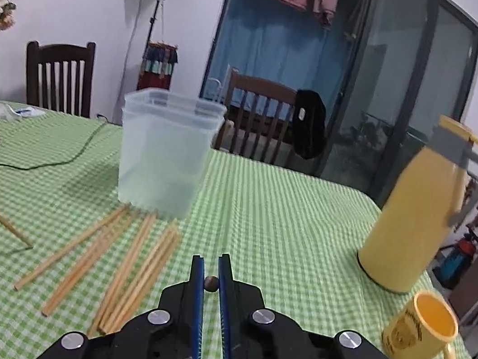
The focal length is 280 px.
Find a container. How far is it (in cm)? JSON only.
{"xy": [169, 131], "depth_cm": 38.6}
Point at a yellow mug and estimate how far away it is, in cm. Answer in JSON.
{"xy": [425, 327], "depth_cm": 23.3}
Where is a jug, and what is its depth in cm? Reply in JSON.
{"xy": [422, 209], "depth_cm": 35.3}
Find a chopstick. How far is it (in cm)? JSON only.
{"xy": [114, 215], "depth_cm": 41.4}
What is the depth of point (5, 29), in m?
0.582
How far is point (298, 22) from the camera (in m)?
2.652
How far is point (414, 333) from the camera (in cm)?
24.5
